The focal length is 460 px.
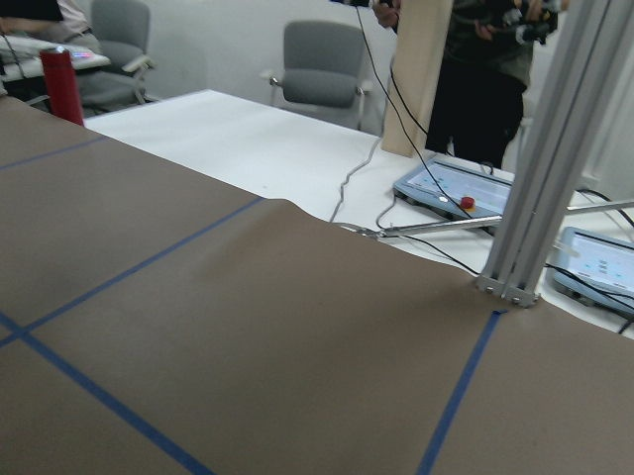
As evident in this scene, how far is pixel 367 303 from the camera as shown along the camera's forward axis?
54.9 cm

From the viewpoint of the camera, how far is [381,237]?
0.859 meters

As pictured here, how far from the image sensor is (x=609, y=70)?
0.417m

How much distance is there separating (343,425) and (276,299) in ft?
0.593

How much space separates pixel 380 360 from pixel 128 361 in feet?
0.826

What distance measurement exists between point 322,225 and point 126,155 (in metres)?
0.422

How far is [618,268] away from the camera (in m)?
0.796

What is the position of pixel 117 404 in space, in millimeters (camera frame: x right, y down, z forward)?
(-178, 149, 406)

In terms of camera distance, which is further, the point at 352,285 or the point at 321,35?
the point at 321,35

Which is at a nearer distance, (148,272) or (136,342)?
(136,342)

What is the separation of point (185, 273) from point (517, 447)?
1.327 feet

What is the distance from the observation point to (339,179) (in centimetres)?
108.7

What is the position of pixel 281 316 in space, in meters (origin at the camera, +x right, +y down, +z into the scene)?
(-0.041, 0.091, 0.519)

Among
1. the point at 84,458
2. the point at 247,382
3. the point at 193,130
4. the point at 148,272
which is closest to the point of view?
the point at 84,458

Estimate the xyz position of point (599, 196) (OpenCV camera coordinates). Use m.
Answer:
(0.664, -0.094, 1.078)

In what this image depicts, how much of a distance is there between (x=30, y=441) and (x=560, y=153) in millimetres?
552

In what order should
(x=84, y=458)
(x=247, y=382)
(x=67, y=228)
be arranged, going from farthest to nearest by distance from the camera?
(x=67, y=228) > (x=247, y=382) > (x=84, y=458)

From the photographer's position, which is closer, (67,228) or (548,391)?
(548,391)

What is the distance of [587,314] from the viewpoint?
0.725 metres

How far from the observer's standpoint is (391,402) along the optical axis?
1.410 feet

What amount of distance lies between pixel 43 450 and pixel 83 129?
0.759 meters

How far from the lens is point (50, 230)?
0.632m

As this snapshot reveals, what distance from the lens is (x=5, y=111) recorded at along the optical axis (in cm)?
100.6
